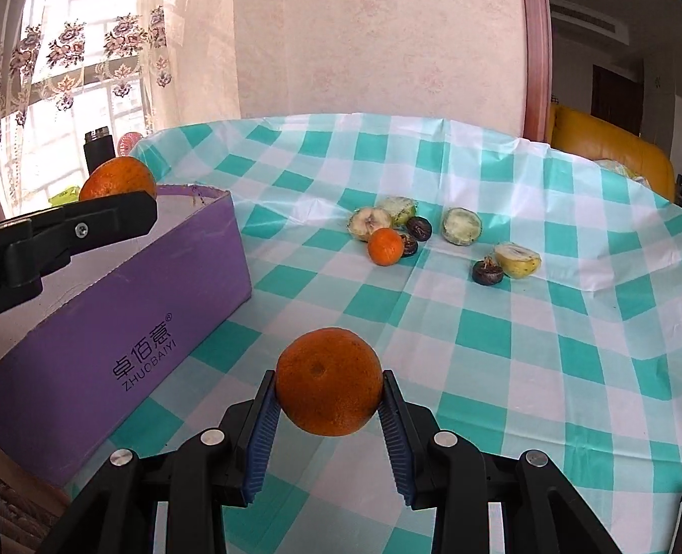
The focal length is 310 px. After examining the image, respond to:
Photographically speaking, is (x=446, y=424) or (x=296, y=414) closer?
(x=296, y=414)

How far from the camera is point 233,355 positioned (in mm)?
261

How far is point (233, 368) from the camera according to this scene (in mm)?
248

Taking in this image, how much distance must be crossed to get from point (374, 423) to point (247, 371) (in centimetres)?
11.5

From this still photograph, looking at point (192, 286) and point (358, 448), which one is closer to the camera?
point (358, 448)

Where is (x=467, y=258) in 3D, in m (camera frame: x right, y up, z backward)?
(0.173, 0.028, -0.398)

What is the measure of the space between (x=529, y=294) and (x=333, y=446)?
29.1cm

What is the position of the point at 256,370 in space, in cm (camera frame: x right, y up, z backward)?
(-7.1, -7.8, -24.6)

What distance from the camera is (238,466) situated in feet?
0.206

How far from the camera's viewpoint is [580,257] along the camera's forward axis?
0.359 m

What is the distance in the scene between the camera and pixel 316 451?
18.5cm

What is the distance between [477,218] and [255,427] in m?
0.436

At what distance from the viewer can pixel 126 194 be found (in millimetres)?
97

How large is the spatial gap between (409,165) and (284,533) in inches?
20.31

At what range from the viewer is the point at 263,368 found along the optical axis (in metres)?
0.248

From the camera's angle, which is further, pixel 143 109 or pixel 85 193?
pixel 143 109

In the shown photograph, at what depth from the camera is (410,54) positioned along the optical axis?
2.343 feet

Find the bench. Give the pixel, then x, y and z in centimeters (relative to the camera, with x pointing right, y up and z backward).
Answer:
(503, 332), at (16.3, -5.3, -27.8)
